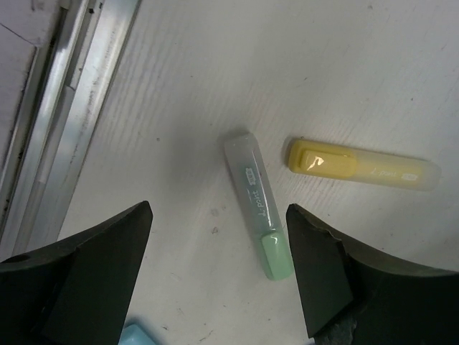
Question: In gripper-forward terms, how far away is the green highlighter at x=242, y=152 from the tips? (in millimetres) Digits only.
Answer: 56

Question: aligned with the green highlighter at x=242, y=152 within 10 mm? Yes or no?
Answer: No.

Question: How far forward until the jaws are level with the yellow highlighter at x=313, y=158? (in millimetres) Digits only.
Answer: 49

